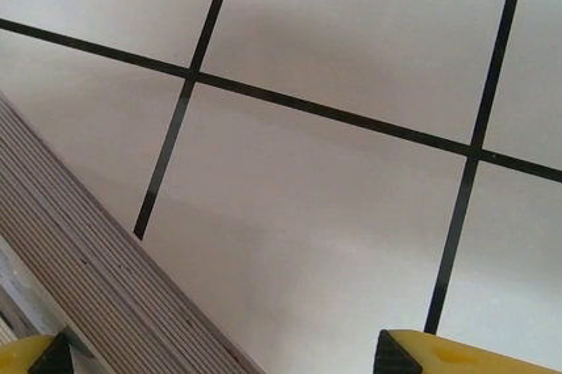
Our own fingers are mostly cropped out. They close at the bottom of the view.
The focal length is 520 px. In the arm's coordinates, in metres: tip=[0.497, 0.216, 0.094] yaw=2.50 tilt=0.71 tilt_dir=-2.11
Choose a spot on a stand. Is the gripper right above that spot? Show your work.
Stand: pixel (104, 289)
Going straight down, the gripper lands at: (222, 360)
Offset right in the picture ≈ -0.021 m
Offset up in the picture ≈ 0.013 m
Picture right, in the arm's axes = (cos(yaw), sin(yaw)) = (cos(2.50), sin(2.50)) = (-0.801, 0.598)
Picture up, in the arm's axes = (-sin(yaw), cos(yaw)) = (-0.598, -0.801)
Move = offset right · picture right + offset up · picture up = -0.021 · (-0.801, 0.598) + 0.013 · (-0.598, -0.801) = (0.009, -0.023) m
New position = tip + move = (0.497, 0.216) + (0.009, -0.023) = (0.506, 0.193) m
Length of the move = √(0.009² + (-0.023)²) = 0.025 m
Lined up (within 0.02 m)? 0.025 ≥ 0.02, so no
